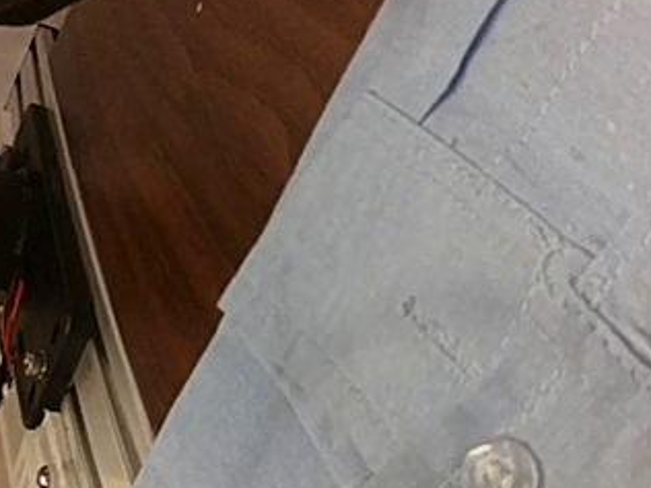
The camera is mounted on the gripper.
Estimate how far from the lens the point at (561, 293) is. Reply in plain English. The point at (561, 293) lies at roughly 3.8 in from the camera.
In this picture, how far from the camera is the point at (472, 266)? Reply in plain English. The point at (472, 266) is at a depth of 4.4 in.
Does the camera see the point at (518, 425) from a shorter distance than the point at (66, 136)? yep
